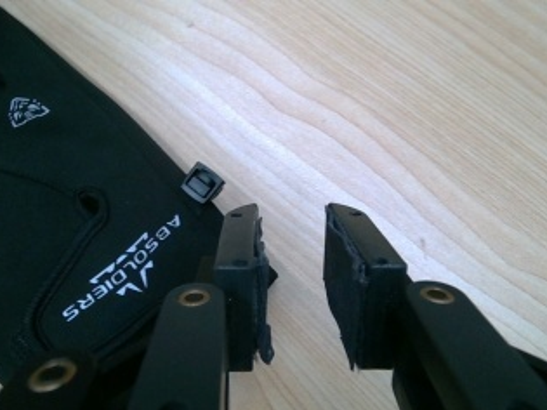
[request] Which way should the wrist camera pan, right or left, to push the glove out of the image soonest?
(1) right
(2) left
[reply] (1) right
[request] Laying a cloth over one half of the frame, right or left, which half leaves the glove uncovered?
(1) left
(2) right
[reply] (2) right
